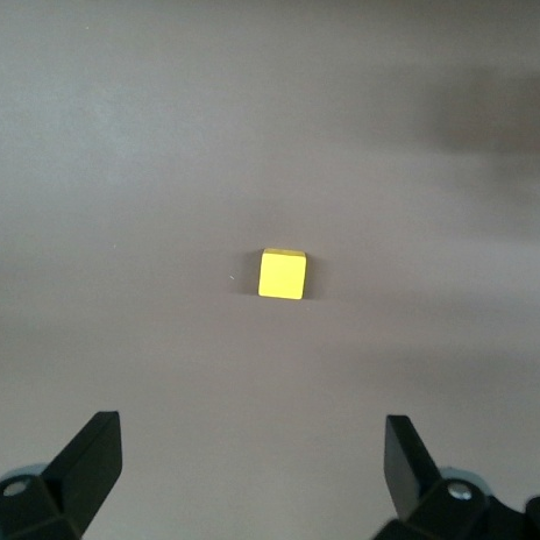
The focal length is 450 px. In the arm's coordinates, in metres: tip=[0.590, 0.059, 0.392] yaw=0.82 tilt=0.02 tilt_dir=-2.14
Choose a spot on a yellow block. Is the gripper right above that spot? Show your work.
Yellow block: pixel (282, 275)
Spot straight below the gripper: (281, 279)
Gap right in the image: about 0.002 m
Gap up in the image: about 0.004 m
Image right, in the arm's axes = (cos(yaw), sin(yaw)) = (cos(0.82), sin(0.82)) = (0.682, 0.731)
Image up, in the arm's axes = (-sin(yaw), cos(yaw)) = (-0.731, 0.682)
Move = gap right * image right + gap up * image up = 0.002 * (0.682, 0.731) + 0.004 * (-0.731, 0.682) = (-0.002, 0.004) m
New position = tip + move = (0.590, 0.059) + (-0.002, 0.004) = (0.588, 0.063) m
Distance to move = sqrt((-0.002)^2 + 0.004^2) = 0.004 m
Lined up (within 0.02 m)? 0.004 < 0.02, so yes
